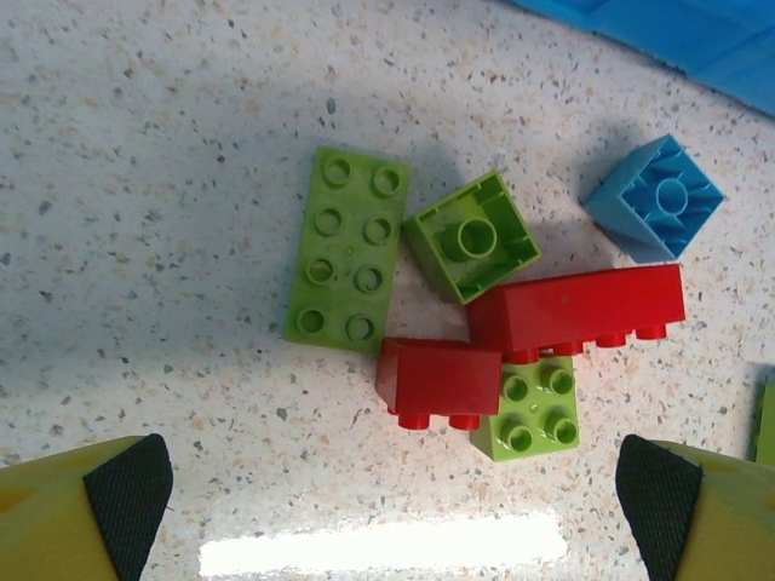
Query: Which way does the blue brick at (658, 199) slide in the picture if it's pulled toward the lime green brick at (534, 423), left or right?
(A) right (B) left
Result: (B) left
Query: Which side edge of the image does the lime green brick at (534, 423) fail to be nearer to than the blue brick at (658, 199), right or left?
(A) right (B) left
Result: (A) right
